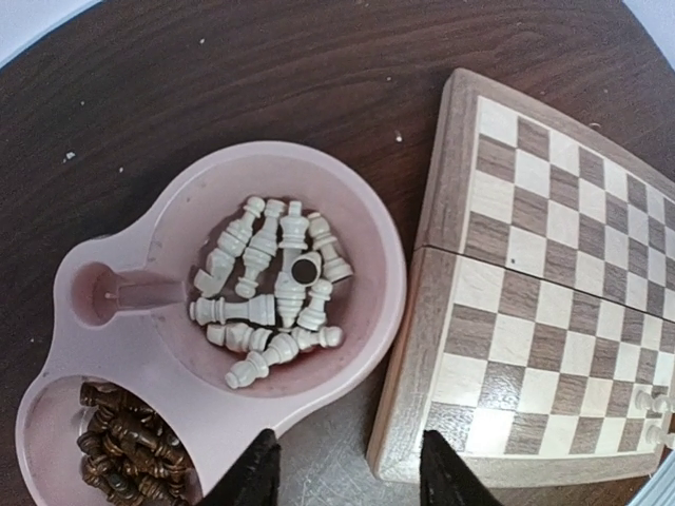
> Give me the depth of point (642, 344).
217 millimeters
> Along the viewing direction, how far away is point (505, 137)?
224 millimeters
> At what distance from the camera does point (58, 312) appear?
147 millimeters
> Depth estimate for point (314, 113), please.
235 millimeters
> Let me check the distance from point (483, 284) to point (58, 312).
246 millimeters
